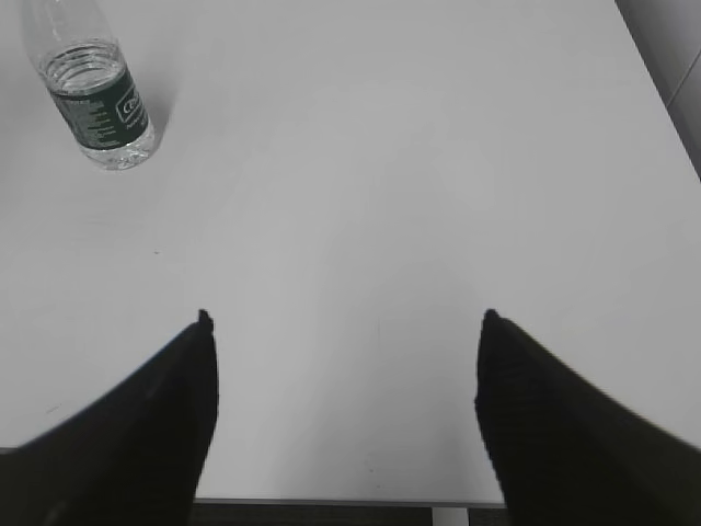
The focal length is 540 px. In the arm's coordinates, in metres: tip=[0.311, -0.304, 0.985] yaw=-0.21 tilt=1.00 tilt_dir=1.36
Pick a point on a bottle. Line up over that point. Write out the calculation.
Bottle: pixel (73, 52)
Going straight down, the gripper lands at: (339, 497)
Error right in the image ≈ -0.181 m
Error up in the image ≈ 0.270 m
Image right, in the arm's axes = (cos(yaw), sin(yaw)) = (cos(-0.21), sin(-0.21)) = (0.978, -0.208)
Image up, in the arm's axes = (-sin(yaw), cos(yaw)) = (0.208, 0.978)
Move = error right × image right + error up × image up = -0.181 × (0.978, -0.208) + 0.270 × (0.208, 0.978) = (-0.121, 0.302) m
Target = tip + move = (0.311, -0.304) + (-0.121, 0.302) = (0.190, -0.002) m
Distance to move = √((-0.121)² + 0.302²) = 0.325 m
Lined up already (within 0.02 m)? 0.325 ≥ 0.02, so no
